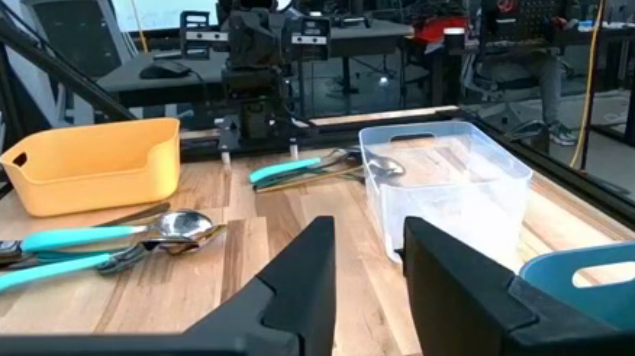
left or right of the jaws: the iridescent blue-green handle at column 21, row 277
Options: right | left
-> left
Based on the wrist camera, what up or down move of the end effector aligns it with the iridescent blue-green handle at column 21, row 277?
Options: up 19.8cm | down 19.8cm
-> down 19.8cm
What's the along-axis gap between the gripper tips and the iridescent blue-green handle at column 21, row 277?
Options: 51.7cm | 25.9cm | 13.0cm | 6.5cm
-> 25.9cm
